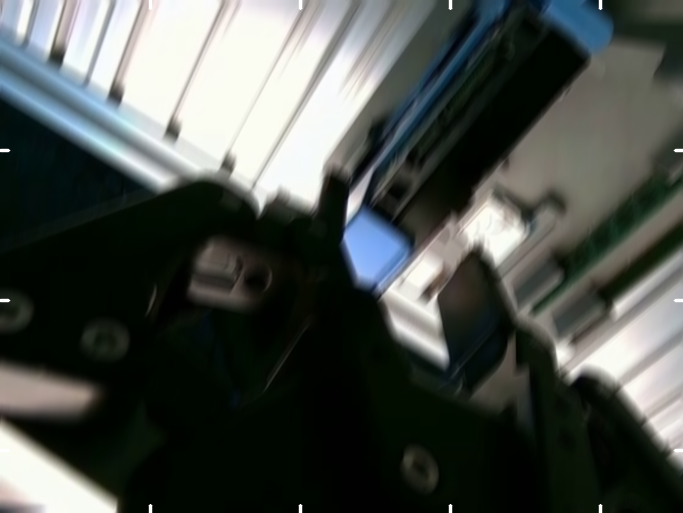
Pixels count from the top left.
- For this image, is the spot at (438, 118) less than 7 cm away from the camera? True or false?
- false
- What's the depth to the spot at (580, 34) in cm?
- 10.9 cm
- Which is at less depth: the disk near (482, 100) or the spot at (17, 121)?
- the disk near (482, 100)
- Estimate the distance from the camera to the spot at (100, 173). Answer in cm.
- 124.8 cm
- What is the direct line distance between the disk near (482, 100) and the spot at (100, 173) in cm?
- 130.7 cm
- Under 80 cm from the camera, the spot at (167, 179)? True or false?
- true
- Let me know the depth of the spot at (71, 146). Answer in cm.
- 122.7 cm
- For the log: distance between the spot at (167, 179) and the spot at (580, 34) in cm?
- 27.4 cm
